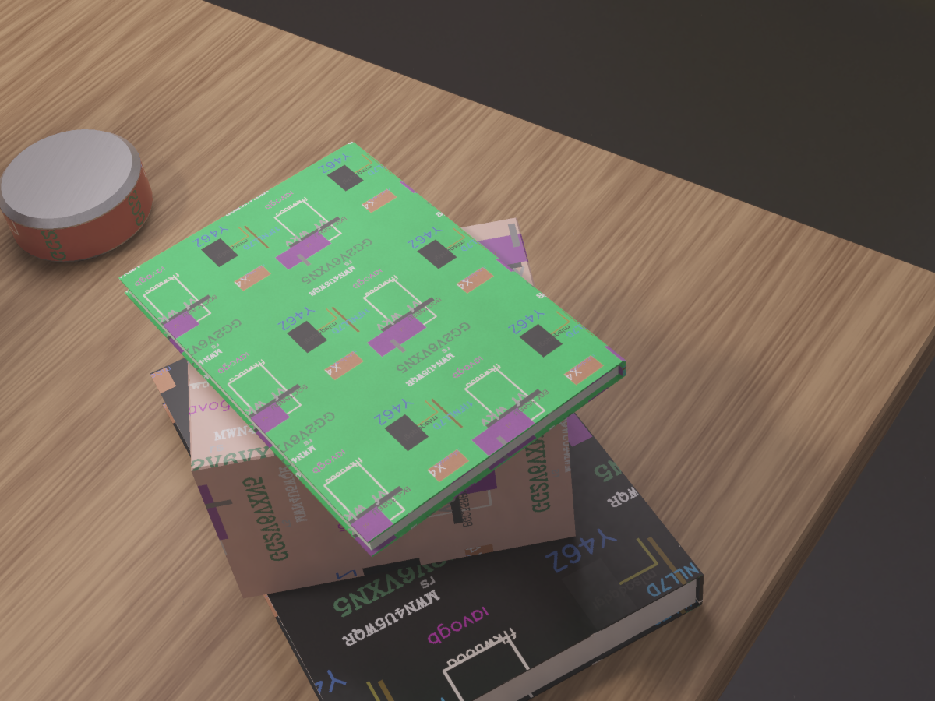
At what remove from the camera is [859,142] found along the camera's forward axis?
1.72m

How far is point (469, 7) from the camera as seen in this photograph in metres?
1.98

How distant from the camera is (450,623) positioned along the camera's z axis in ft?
2.06

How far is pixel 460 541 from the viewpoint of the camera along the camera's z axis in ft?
2.09

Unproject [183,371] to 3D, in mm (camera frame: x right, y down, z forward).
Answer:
(-146, 11, 739)

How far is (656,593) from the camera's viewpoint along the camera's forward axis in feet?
2.05

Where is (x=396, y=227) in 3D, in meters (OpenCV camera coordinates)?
(-0.032, -0.055, 0.637)

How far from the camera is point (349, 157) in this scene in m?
0.67

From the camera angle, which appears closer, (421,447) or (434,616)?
(421,447)

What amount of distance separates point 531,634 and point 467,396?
118 millimetres

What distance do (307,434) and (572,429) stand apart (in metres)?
0.17

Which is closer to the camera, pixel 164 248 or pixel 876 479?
pixel 164 248

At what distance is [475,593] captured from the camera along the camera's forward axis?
25.00 inches

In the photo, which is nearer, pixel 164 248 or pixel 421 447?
pixel 421 447

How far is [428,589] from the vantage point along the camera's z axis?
63.9 cm

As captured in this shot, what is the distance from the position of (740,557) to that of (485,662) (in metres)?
0.13

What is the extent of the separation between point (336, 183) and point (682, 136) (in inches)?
45.68

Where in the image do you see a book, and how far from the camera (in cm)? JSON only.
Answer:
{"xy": [371, 341], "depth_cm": 59.4}
